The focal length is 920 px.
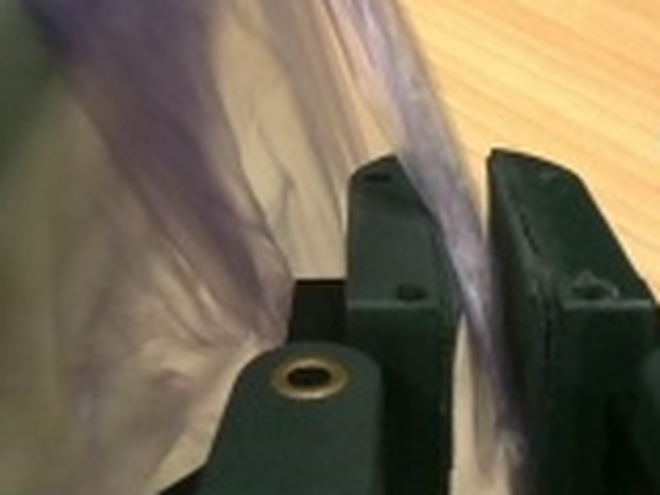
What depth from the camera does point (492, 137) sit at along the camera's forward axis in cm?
28.7

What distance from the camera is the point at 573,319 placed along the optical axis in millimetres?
75

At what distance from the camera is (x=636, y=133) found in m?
0.29

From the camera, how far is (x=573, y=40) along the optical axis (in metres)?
0.31

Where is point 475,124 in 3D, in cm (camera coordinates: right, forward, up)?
(4.7, 29.0, 3.9)

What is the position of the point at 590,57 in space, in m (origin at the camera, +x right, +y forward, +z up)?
(0.089, 0.304, 0.065)

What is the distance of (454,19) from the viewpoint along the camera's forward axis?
1.024ft

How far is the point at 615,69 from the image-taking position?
0.986 feet

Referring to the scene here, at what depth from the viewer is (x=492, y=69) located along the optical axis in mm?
301

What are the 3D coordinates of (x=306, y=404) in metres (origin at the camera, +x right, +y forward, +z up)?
(-0.002, 0.068, -0.011)

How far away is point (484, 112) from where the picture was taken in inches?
11.49

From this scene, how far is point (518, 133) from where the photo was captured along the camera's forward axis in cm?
28.8
